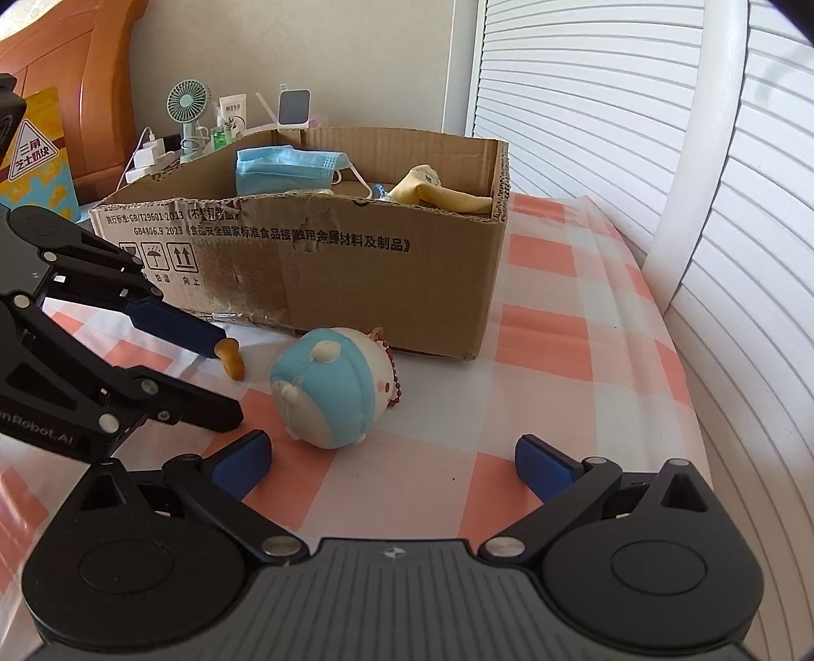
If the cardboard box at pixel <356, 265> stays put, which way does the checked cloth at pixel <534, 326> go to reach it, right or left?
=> Left
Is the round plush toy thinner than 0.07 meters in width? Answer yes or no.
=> Yes
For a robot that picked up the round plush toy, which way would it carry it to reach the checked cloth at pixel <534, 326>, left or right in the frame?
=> Right
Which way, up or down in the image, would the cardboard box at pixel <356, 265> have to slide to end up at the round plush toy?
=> Down
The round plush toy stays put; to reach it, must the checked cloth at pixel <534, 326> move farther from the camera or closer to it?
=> Closer
